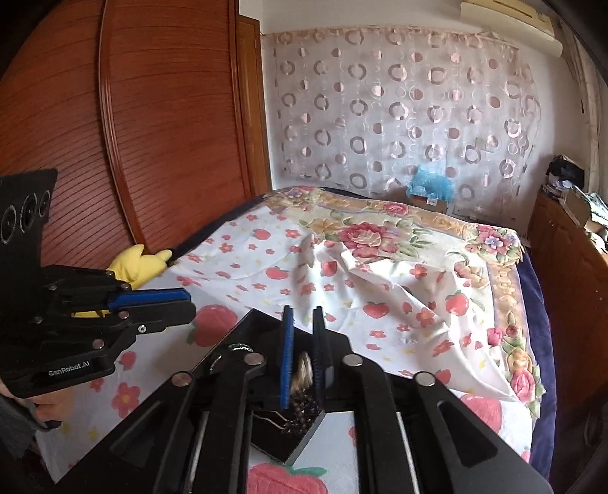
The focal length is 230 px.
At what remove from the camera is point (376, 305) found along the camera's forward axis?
0.67 meters

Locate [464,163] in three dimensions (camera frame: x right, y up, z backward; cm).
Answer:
(124.6, 71.4, -137.8)

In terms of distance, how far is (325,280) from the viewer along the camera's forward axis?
773 millimetres

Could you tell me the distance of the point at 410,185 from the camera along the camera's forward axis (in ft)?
5.53

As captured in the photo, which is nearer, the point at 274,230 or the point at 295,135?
the point at 274,230

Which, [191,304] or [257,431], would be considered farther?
[257,431]

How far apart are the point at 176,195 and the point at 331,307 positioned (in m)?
0.78

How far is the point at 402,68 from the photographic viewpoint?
1199mm

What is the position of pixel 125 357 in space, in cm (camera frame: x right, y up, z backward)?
(-26.9, -15.4, -25.5)

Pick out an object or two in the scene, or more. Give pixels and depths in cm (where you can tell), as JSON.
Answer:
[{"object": "flowered sheet", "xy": [289, 266], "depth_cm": 84.6}, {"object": "falling bead strand", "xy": [303, 371]}]

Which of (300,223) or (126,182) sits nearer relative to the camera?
(126,182)

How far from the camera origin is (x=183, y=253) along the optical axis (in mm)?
852

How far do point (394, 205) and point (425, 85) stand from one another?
1.06 m

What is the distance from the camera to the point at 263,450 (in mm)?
156

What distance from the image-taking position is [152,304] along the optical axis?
11.7cm

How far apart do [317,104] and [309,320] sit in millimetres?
1811

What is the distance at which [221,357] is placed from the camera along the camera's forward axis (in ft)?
0.72

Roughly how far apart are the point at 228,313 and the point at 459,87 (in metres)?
1.95
